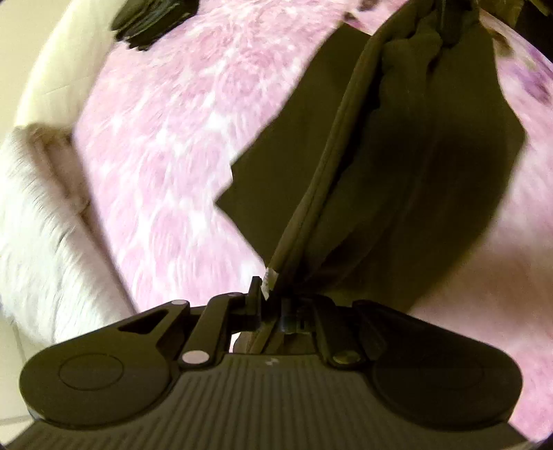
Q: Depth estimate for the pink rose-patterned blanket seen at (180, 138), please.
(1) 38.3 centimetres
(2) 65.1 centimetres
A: 1
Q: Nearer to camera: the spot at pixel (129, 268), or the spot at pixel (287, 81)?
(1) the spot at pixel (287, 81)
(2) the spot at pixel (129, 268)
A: 1
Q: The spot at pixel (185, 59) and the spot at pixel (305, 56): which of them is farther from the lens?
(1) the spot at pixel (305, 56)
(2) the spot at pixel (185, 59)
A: 2
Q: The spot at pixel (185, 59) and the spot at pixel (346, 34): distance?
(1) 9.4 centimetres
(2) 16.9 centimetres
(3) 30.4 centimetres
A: 3
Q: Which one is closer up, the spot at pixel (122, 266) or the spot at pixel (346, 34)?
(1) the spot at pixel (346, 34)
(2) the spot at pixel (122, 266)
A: 1
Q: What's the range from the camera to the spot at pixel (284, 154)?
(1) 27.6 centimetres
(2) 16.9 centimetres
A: 1
